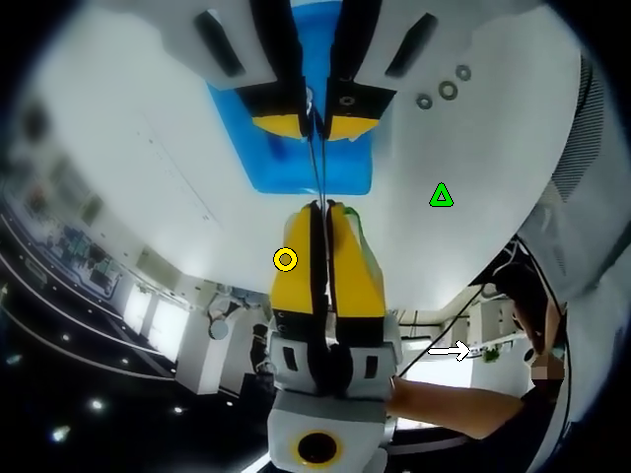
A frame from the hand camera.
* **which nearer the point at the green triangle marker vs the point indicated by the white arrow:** The point at the green triangle marker
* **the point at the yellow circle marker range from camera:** 9.0 centimeters
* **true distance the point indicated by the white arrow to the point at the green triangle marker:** 458.4 centimeters
